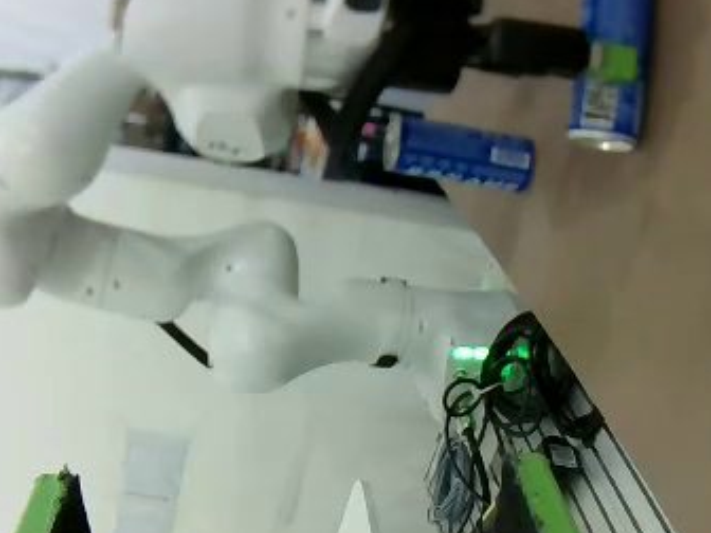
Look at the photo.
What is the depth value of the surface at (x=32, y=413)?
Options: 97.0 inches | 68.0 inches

68.0 inches

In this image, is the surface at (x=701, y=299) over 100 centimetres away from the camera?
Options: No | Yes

No

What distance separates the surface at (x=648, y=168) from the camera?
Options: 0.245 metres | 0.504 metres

0.504 metres

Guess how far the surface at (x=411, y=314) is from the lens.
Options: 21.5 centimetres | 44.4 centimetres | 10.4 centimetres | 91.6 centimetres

91.6 centimetres

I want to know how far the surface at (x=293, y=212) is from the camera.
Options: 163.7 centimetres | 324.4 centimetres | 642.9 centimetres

163.7 centimetres

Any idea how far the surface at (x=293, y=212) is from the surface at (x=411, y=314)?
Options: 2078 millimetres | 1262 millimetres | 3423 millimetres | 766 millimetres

766 millimetres

